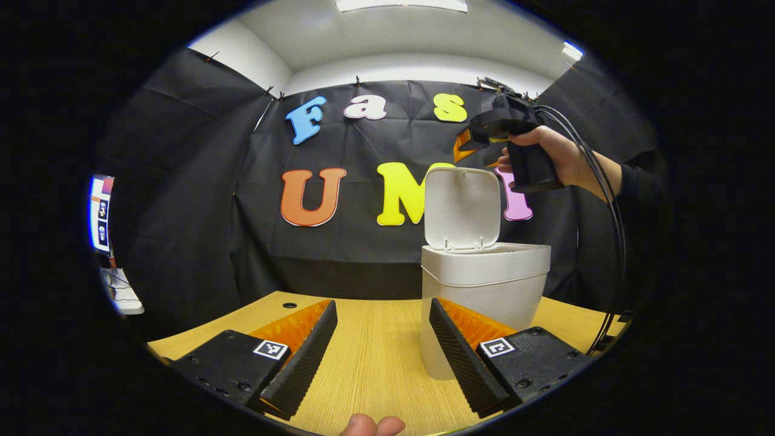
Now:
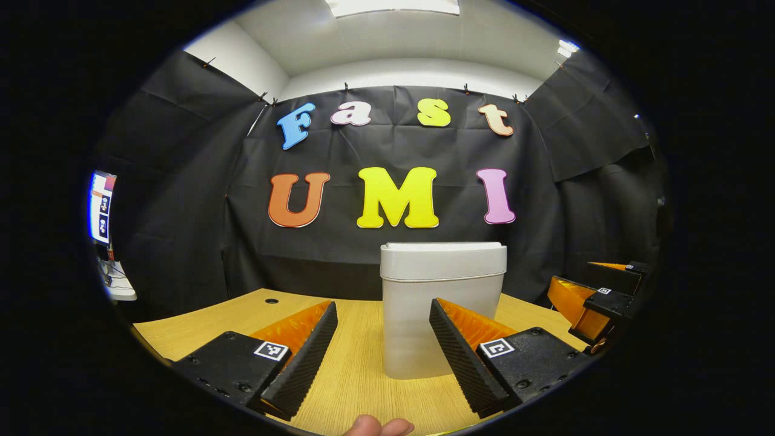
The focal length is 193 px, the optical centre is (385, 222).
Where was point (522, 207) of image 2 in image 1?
[538, 204]
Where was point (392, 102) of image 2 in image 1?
[407, 97]
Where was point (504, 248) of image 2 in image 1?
[547, 248]
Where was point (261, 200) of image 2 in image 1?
[273, 198]
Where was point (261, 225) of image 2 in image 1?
[274, 224]
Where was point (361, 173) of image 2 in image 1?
[379, 168]
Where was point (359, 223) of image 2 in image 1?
[380, 220]
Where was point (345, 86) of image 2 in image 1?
[356, 79]
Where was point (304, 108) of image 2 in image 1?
[314, 101]
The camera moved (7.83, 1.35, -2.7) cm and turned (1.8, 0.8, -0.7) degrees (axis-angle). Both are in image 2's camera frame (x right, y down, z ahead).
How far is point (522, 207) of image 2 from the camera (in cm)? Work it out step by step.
Same point in image 1: (538, 204)
Lens distortion: too large to triangulate
Depth ≈ 78.6 cm
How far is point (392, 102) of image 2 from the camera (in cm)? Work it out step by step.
Same point in image 1: (407, 97)
Lens distortion: too large to triangulate
Depth ≈ 90.2 cm
